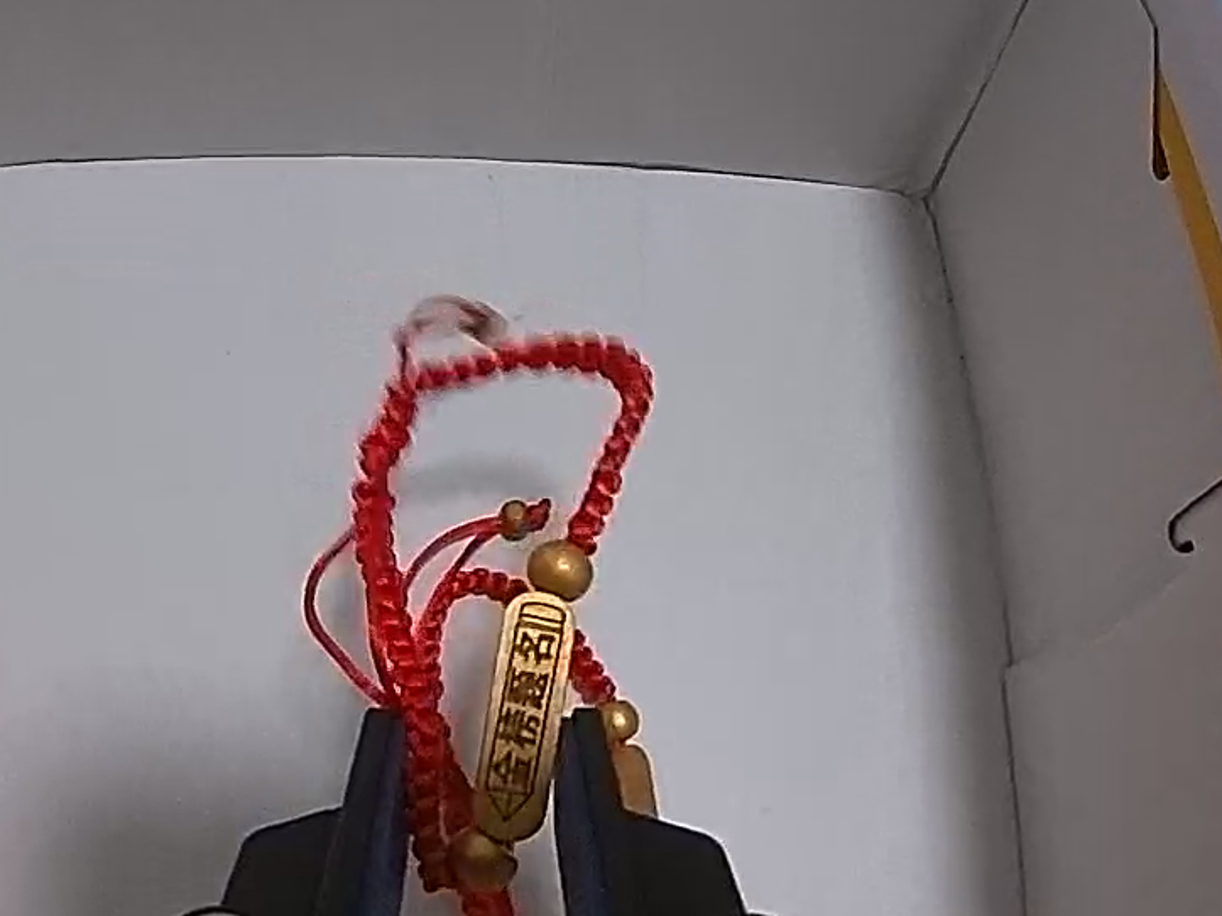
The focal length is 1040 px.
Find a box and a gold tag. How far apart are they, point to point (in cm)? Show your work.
Box: at (14, 9), depth ≈ 18.3 cm
Gold tag: at (529, 688), depth ≈ 12.3 cm
Offset across the image ≈ 16.0 cm
Depth offset = 18.3 − 12.3 = 6.0 cm
Total distance = √(offset across the image² + depth offset²) = √(16.0² + 6.0²) = 17.1 cm
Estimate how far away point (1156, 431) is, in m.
0.135
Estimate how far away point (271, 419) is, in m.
0.201
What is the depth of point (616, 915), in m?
0.085
